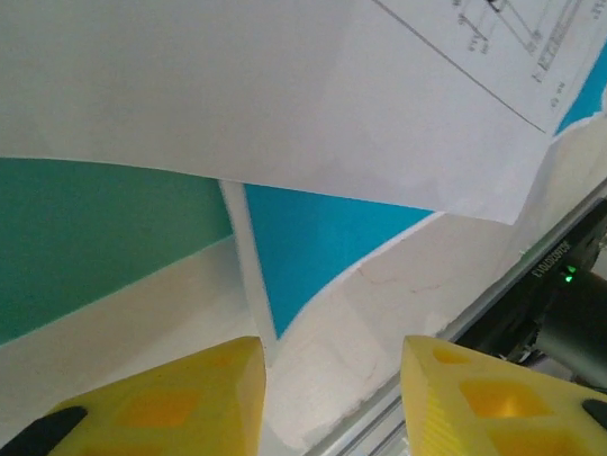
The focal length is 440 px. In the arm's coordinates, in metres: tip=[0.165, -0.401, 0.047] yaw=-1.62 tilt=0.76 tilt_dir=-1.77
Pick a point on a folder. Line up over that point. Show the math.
Folder: pixel (78, 228)
Spot straight below the gripper: (261, 295)
Offset right in the picture: about -0.032 m
Offset up in the picture: about 0.035 m
Picture right, in the arm's axes = (cos(yaw), sin(yaw)) = (cos(-1.62), sin(-1.62)) = (-0.049, -0.999)
Picture up, in the arm's axes = (-sin(yaw), cos(yaw)) = (0.999, -0.049)
Move = offset right * picture right + offset up * picture up = -0.032 * (-0.049, -0.999) + 0.035 * (0.999, -0.049) = (0.037, 0.030) m
Goal = tip + move = (0.165, -0.401) + (0.037, 0.030) = (0.202, -0.371) m
Distance to move = sqrt(0.037^2 + 0.030^2) = 0.048 m
Lined up already (within 0.02 m)? 0.048 >= 0.02, so no
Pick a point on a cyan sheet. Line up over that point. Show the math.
Cyan sheet: pixel (314, 250)
Spot straight below the gripper: (261, 295)
Offset right in the picture: about 0.018 m
Offset up in the picture: about 0.005 m
Picture right, in the arm's axes = (cos(yaw), sin(yaw)) = (cos(-1.62), sin(-1.62)) = (-0.049, -0.999)
Picture up, in the arm's axes = (-sin(yaw), cos(yaw)) = (0.999, -0.049)
Move = offset right * picture right + offset up * picture up = 0.018 * (-0.049, -0.999) + 0.005 * (0.999, -0.049) = (0.004, -0.018) m
Goal = tip + move = (0.165, -0.401) + (0.004, -0.018) = (0.169, -0.419) m
Distance to move = sqrt(0.004^2 + (-0.018)^2) = 0.018 m
Lined up already (within 0.02 m)? 0.018 < 0.02, so yes
